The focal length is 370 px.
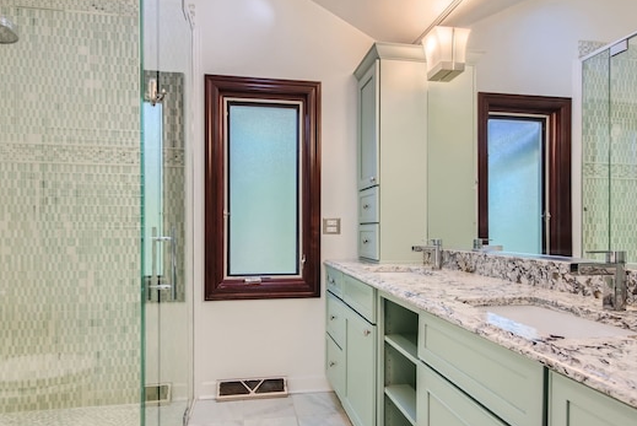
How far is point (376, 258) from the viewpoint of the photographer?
2.20 meters

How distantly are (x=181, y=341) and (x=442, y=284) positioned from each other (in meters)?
1.42

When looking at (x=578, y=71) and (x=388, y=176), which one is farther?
(x=388, y=176)

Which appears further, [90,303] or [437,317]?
[90,303]

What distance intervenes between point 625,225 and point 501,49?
38.0 inches

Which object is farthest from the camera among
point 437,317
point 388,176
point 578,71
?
point 388,176

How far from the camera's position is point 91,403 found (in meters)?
1.98

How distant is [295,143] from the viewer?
2.49 meters

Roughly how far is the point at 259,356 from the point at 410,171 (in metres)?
1.50

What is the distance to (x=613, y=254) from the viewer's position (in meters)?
1.09

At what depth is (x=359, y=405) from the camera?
5.74 feet

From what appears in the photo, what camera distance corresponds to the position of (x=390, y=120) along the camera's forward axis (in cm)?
219

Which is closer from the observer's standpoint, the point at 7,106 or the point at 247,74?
the point at 7,106

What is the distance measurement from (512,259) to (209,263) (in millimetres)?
1673

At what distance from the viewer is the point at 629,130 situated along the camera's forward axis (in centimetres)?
112

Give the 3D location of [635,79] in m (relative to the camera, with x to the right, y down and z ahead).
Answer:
(0.93, -0.39, 1.11)

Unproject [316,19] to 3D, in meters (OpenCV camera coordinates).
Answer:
(-0.02, -1.27, 2.46)

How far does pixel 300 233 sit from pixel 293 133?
67 cm

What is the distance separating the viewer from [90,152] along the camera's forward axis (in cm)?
206

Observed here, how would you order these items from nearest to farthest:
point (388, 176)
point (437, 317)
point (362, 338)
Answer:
point (437, 317)
point (362, 338)
point (388, 176)

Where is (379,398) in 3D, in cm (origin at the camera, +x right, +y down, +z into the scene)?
(25, 77, 153)

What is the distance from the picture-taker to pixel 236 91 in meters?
2.38

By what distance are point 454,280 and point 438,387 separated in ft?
2.05
